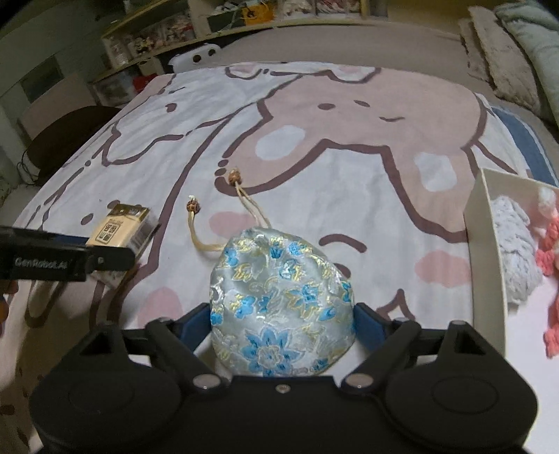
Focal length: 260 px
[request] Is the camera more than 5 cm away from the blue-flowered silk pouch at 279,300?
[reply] yes
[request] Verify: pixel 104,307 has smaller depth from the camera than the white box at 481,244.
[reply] no
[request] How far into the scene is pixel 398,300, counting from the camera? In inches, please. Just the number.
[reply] 6.3
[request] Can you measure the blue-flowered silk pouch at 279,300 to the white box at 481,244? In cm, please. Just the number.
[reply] 14.0
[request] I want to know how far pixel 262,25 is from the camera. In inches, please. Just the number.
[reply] 30.0
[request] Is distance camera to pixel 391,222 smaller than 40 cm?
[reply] yes
